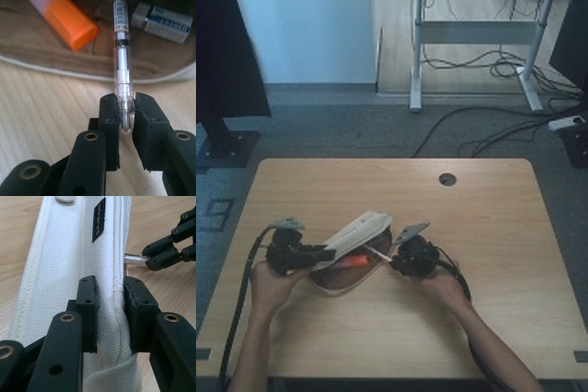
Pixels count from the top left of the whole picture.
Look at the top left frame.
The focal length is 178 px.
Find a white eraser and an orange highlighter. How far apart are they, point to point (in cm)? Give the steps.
White eraser: at (162, 22), depth ≈ 12.7 cm
Orange highlighter: at (68, 20), depth ≈ 12.1 cm
Offset across the image ≈ 6.6 cm
Depth offset = 12.7 - 12.1 = 0.6 cm
Distance = √(offset across the image² + depth offset²) = √(6.6² + 0.6²) = 6.6 cm
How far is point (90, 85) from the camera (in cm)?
13.2
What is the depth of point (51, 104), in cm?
12.7
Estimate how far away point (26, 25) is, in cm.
14.8
